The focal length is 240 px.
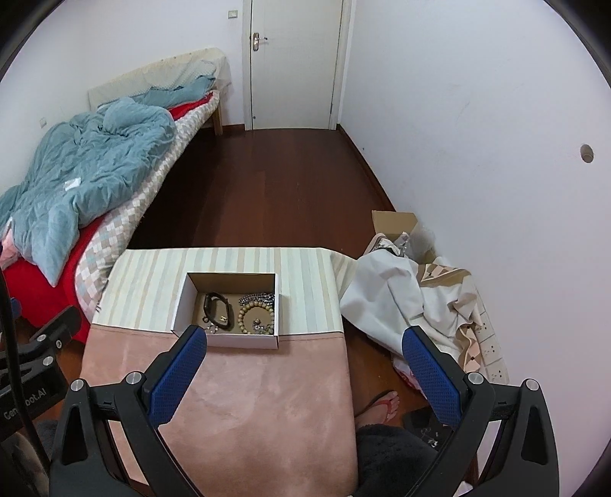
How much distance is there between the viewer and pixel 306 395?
355 millimetres

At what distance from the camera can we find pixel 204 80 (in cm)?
144.8

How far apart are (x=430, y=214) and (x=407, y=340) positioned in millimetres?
1007

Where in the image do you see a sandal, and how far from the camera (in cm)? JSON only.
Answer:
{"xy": [384, 407], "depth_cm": 65.2}

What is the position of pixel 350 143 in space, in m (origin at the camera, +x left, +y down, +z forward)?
(-0.420, -1.047, 1.905)

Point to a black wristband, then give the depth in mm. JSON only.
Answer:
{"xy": [219, 310], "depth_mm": 443}

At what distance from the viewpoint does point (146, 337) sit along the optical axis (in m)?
0.386

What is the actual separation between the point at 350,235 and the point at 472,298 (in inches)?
29.64

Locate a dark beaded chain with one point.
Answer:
(260, 296)

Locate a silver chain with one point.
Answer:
[211,328]

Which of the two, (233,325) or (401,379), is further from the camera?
(401,379)

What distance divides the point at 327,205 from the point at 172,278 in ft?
3.538

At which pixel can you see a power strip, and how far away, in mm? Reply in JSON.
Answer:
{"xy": [491, 350], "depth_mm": 555}

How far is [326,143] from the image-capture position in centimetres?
198.9

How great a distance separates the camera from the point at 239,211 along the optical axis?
4.263 feet

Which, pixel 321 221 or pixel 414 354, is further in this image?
pixel 321 221

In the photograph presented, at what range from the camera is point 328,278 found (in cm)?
51.2

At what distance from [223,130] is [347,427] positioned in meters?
2.555

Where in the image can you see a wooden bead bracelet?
(255, 315)

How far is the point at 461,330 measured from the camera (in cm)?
63.6

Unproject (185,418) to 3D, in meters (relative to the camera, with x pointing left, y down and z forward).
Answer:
(0.205, 0.275, 0.302)

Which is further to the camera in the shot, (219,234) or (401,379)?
(219,234)

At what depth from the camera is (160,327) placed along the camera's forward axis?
0.404 m
